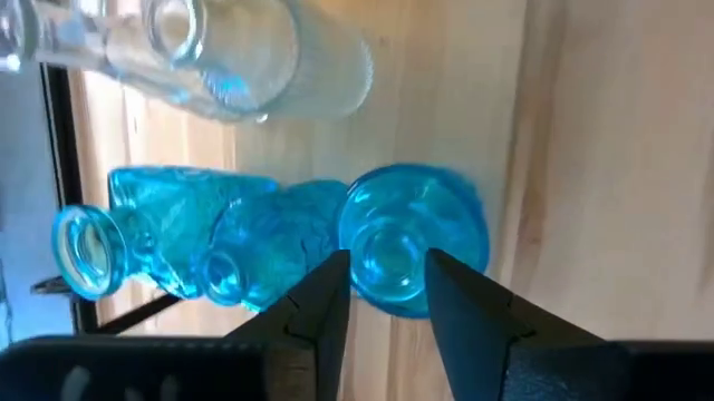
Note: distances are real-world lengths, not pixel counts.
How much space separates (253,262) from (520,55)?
6.93 inches

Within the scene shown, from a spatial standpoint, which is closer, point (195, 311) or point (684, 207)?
point (684, 207)

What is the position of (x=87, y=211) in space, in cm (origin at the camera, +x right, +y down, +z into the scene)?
(-12.8, 0.4, 16.9)

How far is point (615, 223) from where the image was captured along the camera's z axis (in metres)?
0.23

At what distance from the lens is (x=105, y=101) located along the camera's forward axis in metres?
0.40

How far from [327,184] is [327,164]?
2.0cm

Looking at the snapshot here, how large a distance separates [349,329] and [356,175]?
15.3 centimetres

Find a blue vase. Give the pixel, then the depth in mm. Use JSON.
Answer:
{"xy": [411, 236], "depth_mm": 144}

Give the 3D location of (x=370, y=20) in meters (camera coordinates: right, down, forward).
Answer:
(0.007, -0.113, 0.222)

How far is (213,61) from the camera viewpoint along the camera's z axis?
132 mm

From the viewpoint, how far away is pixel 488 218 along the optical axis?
8.47 inches

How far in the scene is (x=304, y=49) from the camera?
155 mm

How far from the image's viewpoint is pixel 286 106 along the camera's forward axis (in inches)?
6.79

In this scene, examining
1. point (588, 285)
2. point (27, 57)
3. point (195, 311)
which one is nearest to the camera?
point (27, 57)

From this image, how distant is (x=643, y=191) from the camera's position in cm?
21.9

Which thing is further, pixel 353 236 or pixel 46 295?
pixel 46 295

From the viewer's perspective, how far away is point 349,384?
33.3 cm

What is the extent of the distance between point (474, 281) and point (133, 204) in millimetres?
176
